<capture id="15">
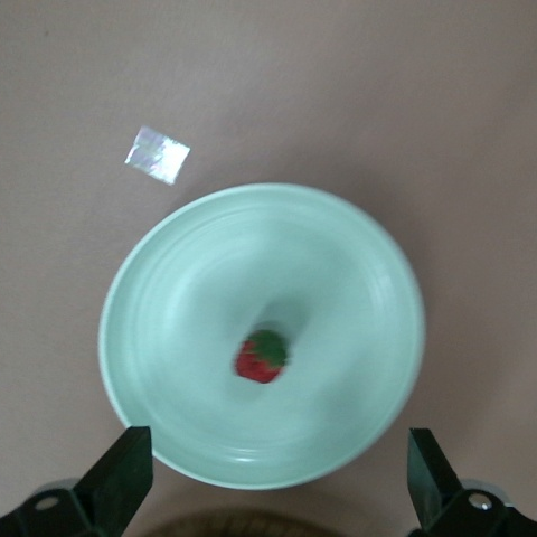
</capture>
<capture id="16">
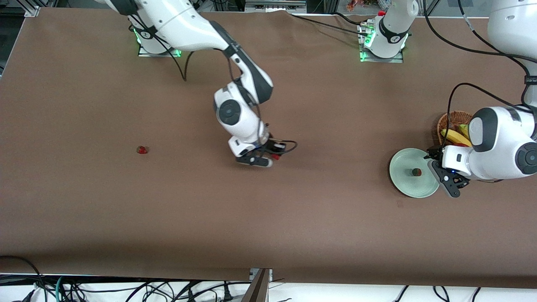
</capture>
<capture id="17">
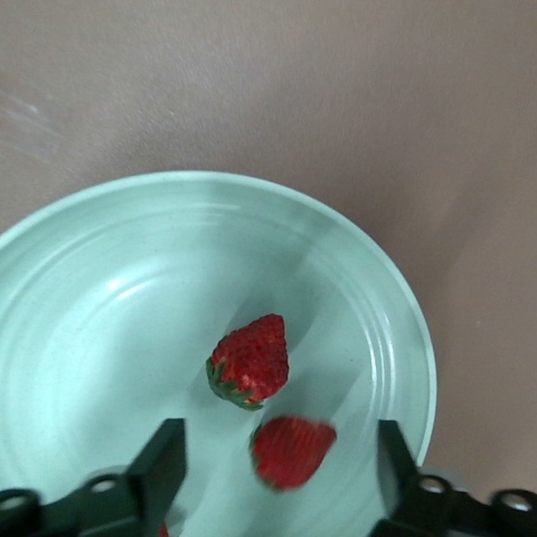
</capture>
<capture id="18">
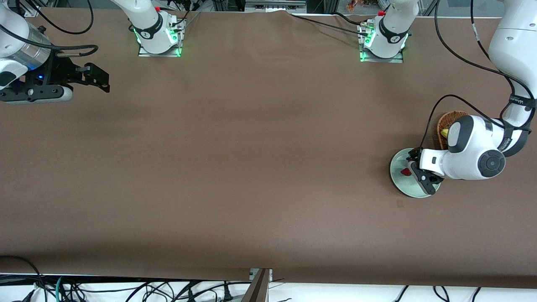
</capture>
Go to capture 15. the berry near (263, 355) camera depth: 26.2 cm
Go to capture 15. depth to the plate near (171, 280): 26.6 cm
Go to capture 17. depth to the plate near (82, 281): 16.7 cm
